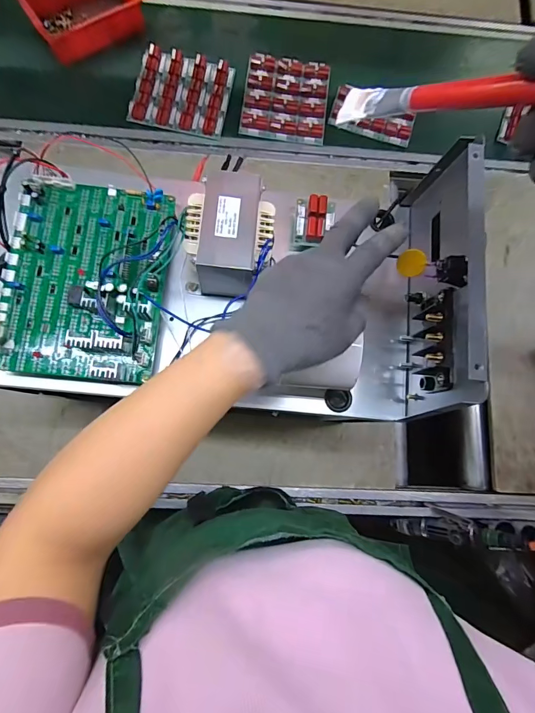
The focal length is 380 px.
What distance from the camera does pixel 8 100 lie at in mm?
751

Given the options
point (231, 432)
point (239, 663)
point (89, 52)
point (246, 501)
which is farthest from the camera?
point (89, 52)

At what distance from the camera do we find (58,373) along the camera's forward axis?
385mm

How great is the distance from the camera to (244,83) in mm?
768

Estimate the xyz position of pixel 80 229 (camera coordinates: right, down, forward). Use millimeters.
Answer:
(-204, -138, 415)

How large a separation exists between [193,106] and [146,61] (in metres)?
0.131

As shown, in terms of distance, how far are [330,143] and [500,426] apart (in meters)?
0.624

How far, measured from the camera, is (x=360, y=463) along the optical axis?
657 mm

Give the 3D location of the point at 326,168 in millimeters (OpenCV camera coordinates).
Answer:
(116, -371, 761)

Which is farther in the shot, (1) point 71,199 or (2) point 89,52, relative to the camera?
(2) point 89,52

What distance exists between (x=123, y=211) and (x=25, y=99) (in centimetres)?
57.7

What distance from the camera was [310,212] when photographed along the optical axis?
42.3 cm

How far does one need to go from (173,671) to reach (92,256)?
0.372 meters

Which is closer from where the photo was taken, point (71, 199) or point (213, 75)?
point (71, 199)

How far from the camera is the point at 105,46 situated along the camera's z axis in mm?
747

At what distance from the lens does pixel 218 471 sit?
2.134 ft

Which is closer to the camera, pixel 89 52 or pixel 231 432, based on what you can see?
pixel 231 432

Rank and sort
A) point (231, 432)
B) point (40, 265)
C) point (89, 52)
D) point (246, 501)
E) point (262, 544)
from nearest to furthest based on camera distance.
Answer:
point (262, 544), point (40, 265), point (246, 501), point (231, 432), point (89, 52)

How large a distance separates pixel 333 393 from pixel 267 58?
0.734 metres

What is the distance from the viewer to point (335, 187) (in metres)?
0.739

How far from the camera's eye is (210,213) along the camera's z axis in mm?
359

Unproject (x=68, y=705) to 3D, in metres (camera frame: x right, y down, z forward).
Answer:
(-0.096, 0.170, 0.185)

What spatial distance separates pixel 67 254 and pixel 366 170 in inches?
23.81
